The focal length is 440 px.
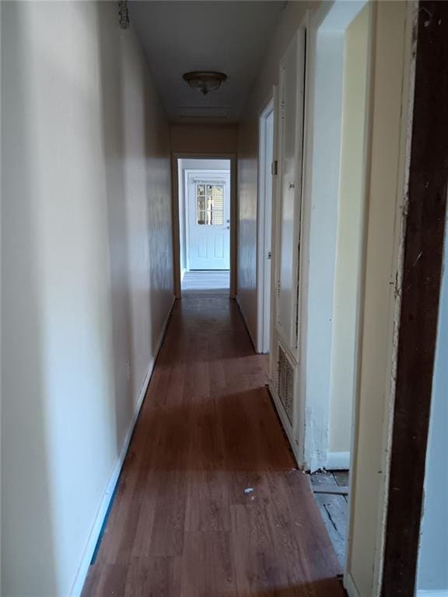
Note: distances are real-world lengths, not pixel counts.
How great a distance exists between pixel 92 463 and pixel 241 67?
3077 mm

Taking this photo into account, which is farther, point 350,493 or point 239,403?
point 239,403

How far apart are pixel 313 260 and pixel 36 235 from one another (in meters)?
1.27

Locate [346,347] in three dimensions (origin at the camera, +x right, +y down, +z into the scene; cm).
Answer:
(59, 23, 213)

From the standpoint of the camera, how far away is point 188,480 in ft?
6.93

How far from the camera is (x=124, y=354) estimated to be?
2361mm

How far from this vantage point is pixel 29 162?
1110mm

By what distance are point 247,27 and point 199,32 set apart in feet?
1.01

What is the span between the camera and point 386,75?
1.13 m

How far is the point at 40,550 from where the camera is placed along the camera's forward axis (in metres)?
1.16

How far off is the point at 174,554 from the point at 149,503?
0.33 meters

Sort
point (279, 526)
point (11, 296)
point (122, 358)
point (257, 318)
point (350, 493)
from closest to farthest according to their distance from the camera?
point (11, 296)
point (350, 493)
point (279, 526)
point (122, 358)
point (257, 318)

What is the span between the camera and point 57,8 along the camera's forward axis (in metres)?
1.32

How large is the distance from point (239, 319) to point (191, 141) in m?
2.45

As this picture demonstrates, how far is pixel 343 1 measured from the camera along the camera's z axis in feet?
5.14

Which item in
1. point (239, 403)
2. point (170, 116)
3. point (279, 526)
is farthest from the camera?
point (170, 116)

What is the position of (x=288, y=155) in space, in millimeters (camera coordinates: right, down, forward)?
(343, -766, 2361)

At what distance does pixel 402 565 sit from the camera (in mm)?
1209

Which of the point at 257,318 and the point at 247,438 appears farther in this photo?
the point at 257,318

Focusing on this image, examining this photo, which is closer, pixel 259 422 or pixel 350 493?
pixel 350 493

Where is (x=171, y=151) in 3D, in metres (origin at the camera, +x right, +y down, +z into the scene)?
(-0.68, -1.90, 5.73)

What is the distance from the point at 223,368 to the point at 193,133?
351 centimetres

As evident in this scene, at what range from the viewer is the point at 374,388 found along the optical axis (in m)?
1.26
